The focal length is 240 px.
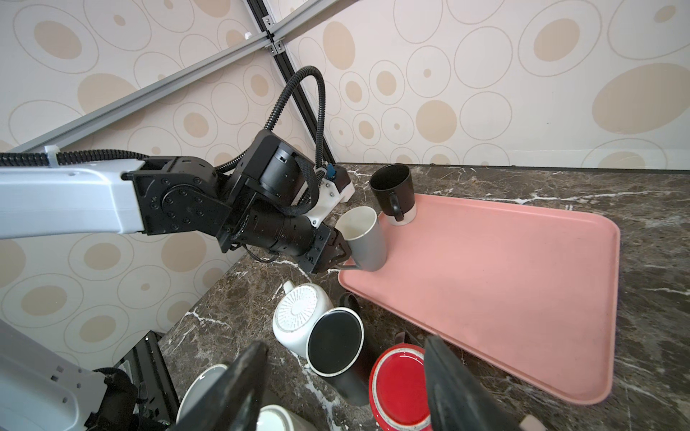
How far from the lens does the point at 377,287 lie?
0.441 meters

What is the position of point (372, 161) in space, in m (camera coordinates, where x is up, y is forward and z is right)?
(0.168, 0.831, 0.099)

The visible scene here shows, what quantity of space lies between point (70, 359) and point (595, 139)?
1143 millimetres

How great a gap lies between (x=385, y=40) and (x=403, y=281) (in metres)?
0.504

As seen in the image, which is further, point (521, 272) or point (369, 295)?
point (369, 295)

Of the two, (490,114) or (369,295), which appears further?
(490,114)

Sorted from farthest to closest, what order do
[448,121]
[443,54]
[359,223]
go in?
[448,121] > [443,54] > [359,223]

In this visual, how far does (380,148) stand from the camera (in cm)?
77.4

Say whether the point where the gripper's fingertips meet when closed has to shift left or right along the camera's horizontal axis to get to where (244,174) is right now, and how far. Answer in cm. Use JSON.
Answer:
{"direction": "left", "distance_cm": 10.6}

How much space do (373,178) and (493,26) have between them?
1.088ft

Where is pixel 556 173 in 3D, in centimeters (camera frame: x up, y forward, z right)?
(7.4, 46.9, 41.4)

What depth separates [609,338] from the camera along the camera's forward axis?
26.4 centimetres

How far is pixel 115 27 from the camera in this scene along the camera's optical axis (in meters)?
0.503

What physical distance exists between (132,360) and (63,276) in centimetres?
22.5

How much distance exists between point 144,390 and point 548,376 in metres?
0.683

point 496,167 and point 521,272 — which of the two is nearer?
point 521,272

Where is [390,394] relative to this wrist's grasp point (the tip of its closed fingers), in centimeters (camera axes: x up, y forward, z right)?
(-12.1, 15.0, 4.7)

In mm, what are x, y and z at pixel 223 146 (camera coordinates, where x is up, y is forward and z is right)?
(180, 684, -342)

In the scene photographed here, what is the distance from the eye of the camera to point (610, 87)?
39.4 cm

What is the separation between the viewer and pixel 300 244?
32.6 cm

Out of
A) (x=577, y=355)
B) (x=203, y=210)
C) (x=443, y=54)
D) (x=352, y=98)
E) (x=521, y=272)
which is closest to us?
(x=203, y=210)

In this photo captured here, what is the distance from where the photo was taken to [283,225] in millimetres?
300

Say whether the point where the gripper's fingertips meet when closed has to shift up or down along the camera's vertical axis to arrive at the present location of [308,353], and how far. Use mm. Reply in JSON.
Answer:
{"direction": "down", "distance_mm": 111}

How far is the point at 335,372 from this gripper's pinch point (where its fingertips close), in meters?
0.208

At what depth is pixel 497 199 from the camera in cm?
48.0

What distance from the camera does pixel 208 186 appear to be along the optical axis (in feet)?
0.760

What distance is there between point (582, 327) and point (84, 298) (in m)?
0.882
